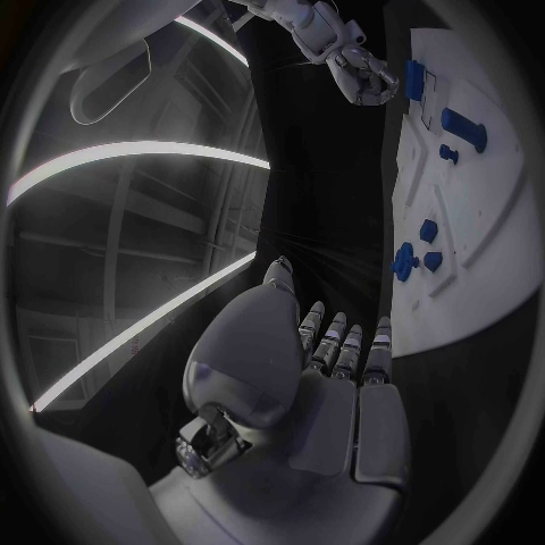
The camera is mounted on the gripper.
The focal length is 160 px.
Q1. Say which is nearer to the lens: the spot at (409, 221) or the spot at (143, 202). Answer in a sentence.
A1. The nearer one is the spot at (409, 221).

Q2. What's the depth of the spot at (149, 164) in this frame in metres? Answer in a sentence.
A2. The camera is 1.462 metres from the spot at (149, 164).

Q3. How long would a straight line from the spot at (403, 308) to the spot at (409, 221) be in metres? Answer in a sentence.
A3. They're about 0.128 metres apart.

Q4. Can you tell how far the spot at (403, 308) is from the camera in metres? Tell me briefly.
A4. Around 0.202 metres.

